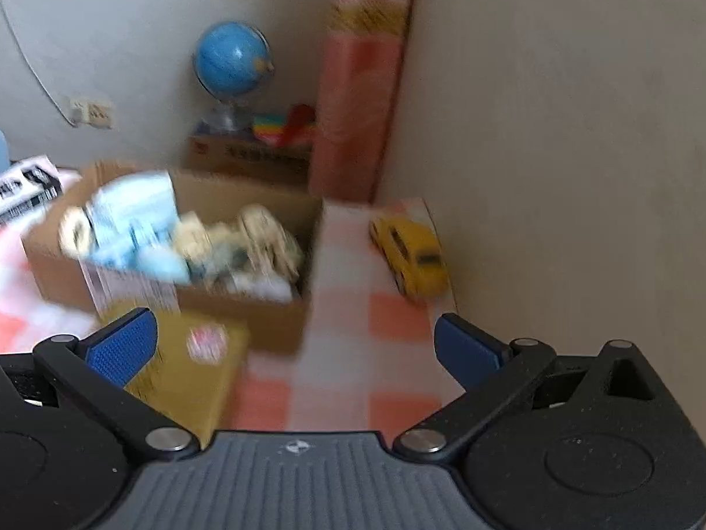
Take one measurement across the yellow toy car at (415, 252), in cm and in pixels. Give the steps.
Physical span ≈ 5.2 cm
Endpoints: (390, 266), (437, 240)
Span in the image = √((437 - 390)² + (266 - 240)²) = 54 px
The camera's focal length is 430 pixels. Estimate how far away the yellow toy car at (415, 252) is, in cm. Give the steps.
Depth = focal length · physical span / span in the image = 430 · 5.2 / 54 = 41.4 cm
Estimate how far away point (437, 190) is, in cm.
50.0
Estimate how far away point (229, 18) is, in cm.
114.3
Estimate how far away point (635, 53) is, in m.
0.160
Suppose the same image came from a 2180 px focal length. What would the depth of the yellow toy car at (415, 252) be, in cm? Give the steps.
Depth = focal length · physical span / span in the image = 2180 · 5.2 / 54 = 209.9 cm
